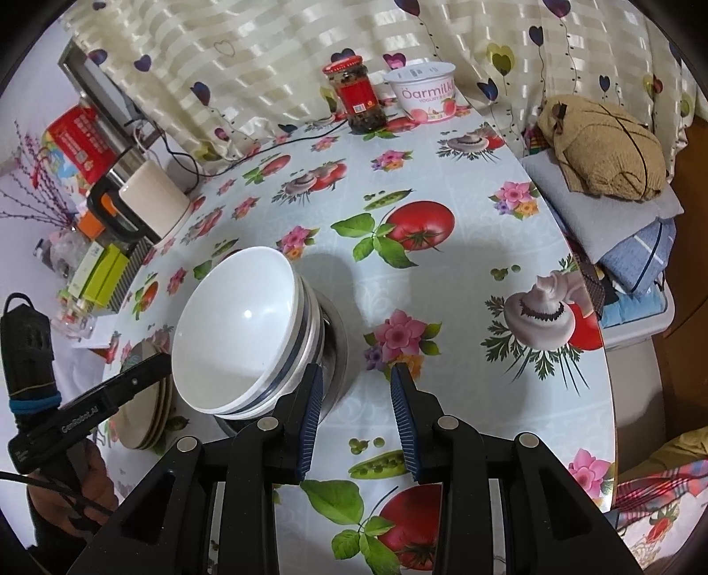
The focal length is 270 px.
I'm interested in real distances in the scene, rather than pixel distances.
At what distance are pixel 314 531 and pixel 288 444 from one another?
0.145m

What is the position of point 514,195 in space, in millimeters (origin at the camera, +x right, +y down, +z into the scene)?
(159, -104, 220)

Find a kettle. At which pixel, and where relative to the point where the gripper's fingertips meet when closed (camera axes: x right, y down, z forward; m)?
(142, 204), offset (-0.448, -0.241, 0.292)

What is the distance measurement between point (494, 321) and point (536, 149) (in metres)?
0.550

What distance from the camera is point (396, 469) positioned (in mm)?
152

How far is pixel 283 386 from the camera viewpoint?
131 mm

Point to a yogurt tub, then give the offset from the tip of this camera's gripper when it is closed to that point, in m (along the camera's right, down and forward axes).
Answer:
(425, 91), offset (0.102, -0.337, 0.166)

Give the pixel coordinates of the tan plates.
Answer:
(146, 398)

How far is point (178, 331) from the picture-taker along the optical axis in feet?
0.552

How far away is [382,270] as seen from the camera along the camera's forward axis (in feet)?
0.775

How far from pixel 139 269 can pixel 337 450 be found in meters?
0.677

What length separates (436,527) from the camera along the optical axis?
12.1 cm

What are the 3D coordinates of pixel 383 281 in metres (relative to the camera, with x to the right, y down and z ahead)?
(0.026, -0.016, 0.230)

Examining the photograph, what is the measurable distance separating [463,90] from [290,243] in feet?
1.444

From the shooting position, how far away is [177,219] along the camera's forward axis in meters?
0.497

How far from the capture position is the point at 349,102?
1.124 ft

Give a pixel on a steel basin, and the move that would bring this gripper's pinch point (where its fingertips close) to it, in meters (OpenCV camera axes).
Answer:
[336, 350], offset (-0.011, -0.007, 0.033)

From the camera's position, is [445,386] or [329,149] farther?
[329,149]

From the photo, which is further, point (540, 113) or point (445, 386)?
point (540, 113)

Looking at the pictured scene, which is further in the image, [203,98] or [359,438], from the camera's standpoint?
[203,98]

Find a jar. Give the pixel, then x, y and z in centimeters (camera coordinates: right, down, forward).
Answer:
(356,95), at (0.6, -31.4, 33.1)

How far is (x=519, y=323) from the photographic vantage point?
168mm

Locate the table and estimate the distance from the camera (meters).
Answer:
(522, 274), 0.183 meters
